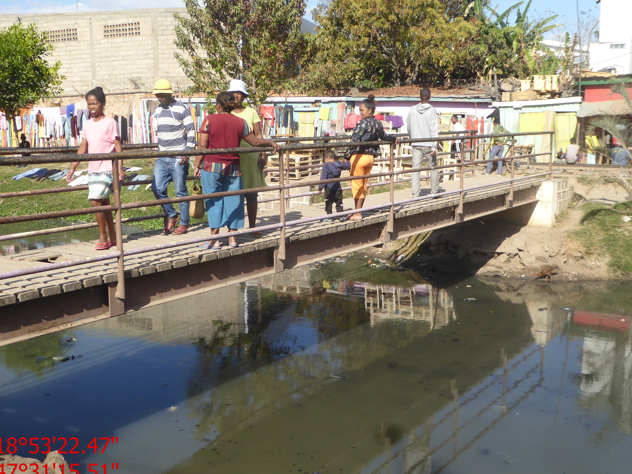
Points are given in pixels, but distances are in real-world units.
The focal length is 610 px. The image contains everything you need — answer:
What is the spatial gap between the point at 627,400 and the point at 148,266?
593cm

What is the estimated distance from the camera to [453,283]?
12481 mm

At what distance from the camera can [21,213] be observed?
61.0ft

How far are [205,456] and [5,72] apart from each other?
25203 mm

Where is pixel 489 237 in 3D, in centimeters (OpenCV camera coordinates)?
(379, 2, 1326)

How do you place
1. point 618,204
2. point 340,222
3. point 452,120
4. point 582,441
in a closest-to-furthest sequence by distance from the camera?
point 582,441 → point 340,222 → point 618,204 → point 452,120

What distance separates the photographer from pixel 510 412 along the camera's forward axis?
717cm

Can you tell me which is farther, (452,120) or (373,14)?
(373,14)

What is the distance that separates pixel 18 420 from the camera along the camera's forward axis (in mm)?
6583

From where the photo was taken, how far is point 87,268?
17.8 feet

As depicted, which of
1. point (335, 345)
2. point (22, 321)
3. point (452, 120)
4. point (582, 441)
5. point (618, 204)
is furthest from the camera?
point (452, 120)

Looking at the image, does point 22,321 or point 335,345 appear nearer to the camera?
point 22,321

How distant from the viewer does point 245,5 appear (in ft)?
68.3

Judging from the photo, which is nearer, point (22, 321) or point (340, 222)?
point (22, 321)

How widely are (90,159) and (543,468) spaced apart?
16.5 feet

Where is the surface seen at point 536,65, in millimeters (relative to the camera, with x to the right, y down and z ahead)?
(9302, -7215, 25756)

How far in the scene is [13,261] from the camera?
551 cm

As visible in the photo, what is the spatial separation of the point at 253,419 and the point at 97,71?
29399 millimetres

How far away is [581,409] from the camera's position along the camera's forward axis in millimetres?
7159

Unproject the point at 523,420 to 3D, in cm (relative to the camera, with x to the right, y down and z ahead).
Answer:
(237, 210, 694)

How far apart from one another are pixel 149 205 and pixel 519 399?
516 centimetres

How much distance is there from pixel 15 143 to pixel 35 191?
24327mm

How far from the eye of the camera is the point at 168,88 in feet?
22.0
